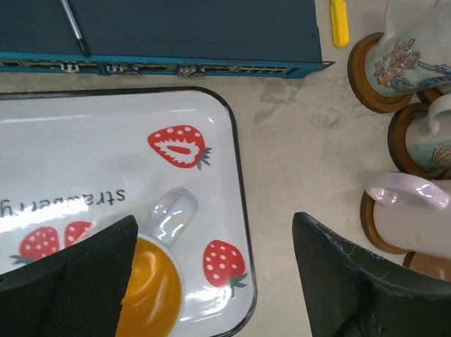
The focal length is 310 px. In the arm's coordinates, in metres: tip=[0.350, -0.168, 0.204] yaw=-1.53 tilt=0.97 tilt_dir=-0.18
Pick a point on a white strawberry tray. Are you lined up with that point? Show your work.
White strawberry tray: pixel (46, 162)
Going straight down, the gripper lands at: (172, 208)
Gap right in the image: about -0.116 m
Gap up in the image: about 0.042 m
Image right, in the arm's axes = (cos(yaw), sin(yaw)) = (cos(-1.53), sin(-1.53)) = (0.041, -0.999)
Image up, in the arm's axes = (-sin(yaw), cos(yaw)) = (0.999, 0.041)
Move = gap right * image right + gap up * image up = -0.116 * (0.041, -0.999) + 0.042 * (0.999, 0.041) = (0.037, 0.118) m
Target = tip + move = (0.350, -0.168) + (0.037, 0.118) = (0.387, -0.050) m
Distance to move = sqrt(0.037^2 + 0.118^2) = 0.124 m
Lined up (within 0.02 m)? 0.124 >= 0.02, so no
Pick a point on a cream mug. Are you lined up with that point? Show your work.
Cream mug: pixel (449, 219)
Going straight down, the gripper lands at: (172, 208)
Gap right in the image: about 0.250 m
Gap up in the image: about -0.010 m
Image right, in the arm's axes = (cos(yaw), sin(yaw)) = (cos(-1.53), sin(-1.53)) = (0.041, -0.999)
Image up, in the arm's axes = (-sin(yaw), cos(yaw)) = (0.999, 0.041)
Move = gap right * image right + gap up * image up = 0.250 * (0.041, -0.999) + (-0.010) * (0.999, 0.041) = (0.000, -0.250) m
Target = tip + move = (0.350, -0.168) + (0.000, -0.250) = (0.350, -0.418) m
Distance to move = sqrt(0.000^2 + (-0.250)^2) = 0.250 m
Lined up (within 0.02 m)? 0.250 >= 0.02, so no
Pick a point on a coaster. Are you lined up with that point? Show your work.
Coaster: pixel (383, 104)
Going straight down, the gripper lands at: (172, 208)
Gap right in the image: about 0.276 m
Gap up in the image: about 0.134 m
Image right, in the arm's axes = (cos(yaw), sin(yaw)) = (cos(-1.53), sin(-1.53)) = (0.041, -0.999)
Image up, in the arm's axes = (-sin(yaw), cos(yaw)) = (0.999, 0.041)
Move = gap right * image right + gap up * image up = 0.276 * (0.041, -0.999) + 0.134 * (0.999, 0.041) = (0.145, -0.270) m
Target = tip + move = (0.350, -0.168) + (0.145, -0.270) = (0.495, -0.438) m
Distance to move = sqrt(0.145^2 + (-0.270)^2) = 0.306 m
Lined up (within 0.02 m)? 0.306 >= 0.02, so no
